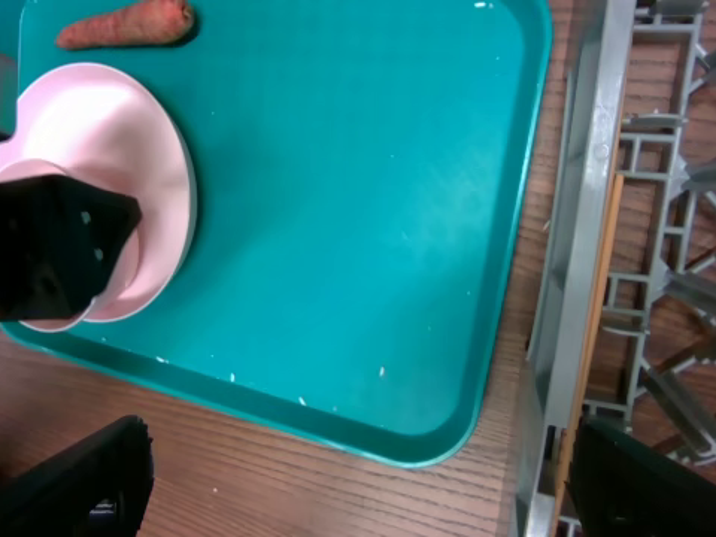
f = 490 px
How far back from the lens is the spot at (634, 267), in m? Approximately 0.26 metres
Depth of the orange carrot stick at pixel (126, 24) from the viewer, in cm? Approximately 32 centimetres
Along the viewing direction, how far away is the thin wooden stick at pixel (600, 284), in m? Approximately 0.19 metres
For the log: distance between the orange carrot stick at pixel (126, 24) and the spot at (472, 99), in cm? Approximately 23 centimetres
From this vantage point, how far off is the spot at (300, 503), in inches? Approximately 14 inches
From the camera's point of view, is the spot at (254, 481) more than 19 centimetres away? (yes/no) Yes
